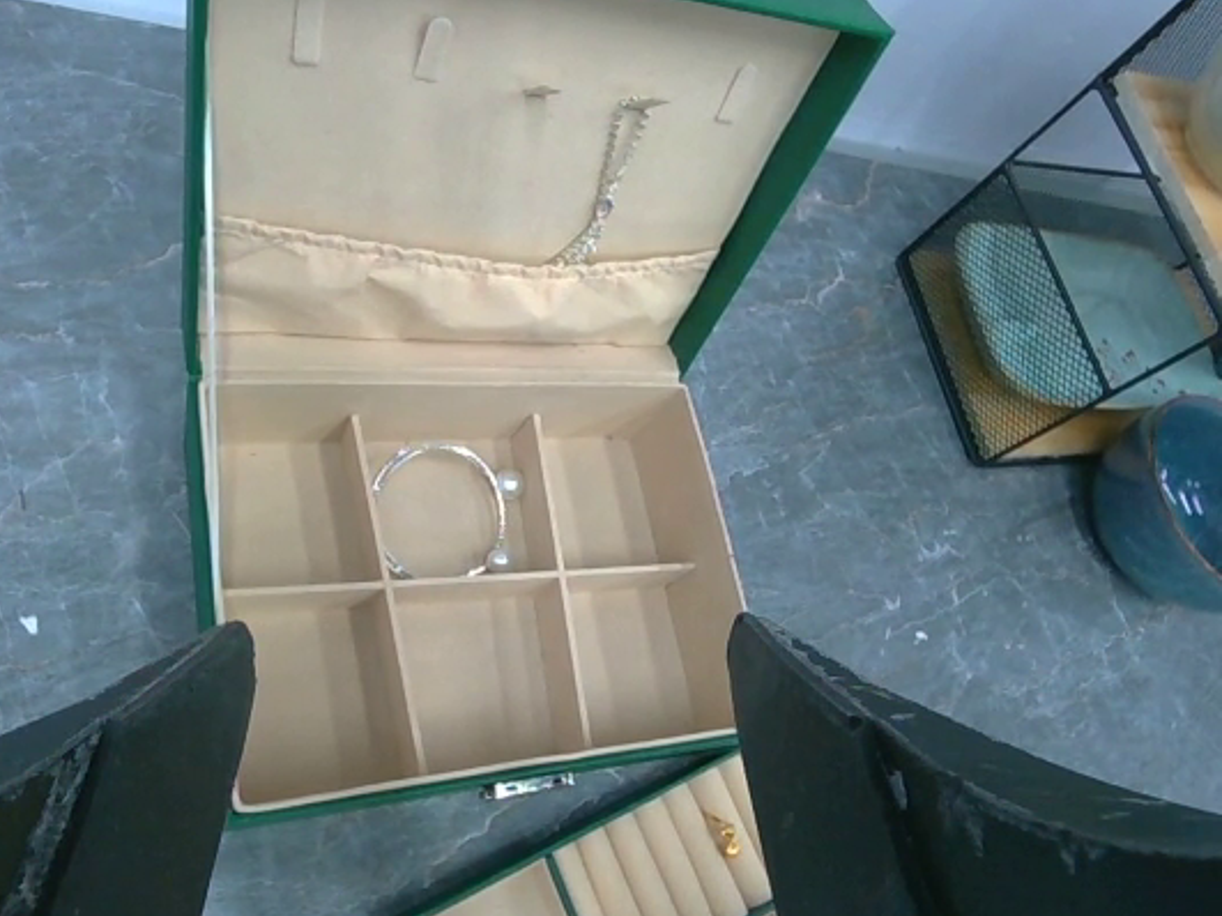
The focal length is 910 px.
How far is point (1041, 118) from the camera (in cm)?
67.5
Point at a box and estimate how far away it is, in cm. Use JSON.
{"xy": [417, 146], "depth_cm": 31.7}
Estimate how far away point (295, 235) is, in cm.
33.3
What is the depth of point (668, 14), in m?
0.299
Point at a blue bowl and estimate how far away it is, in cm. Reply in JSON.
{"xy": [1158, 486], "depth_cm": 52.3}
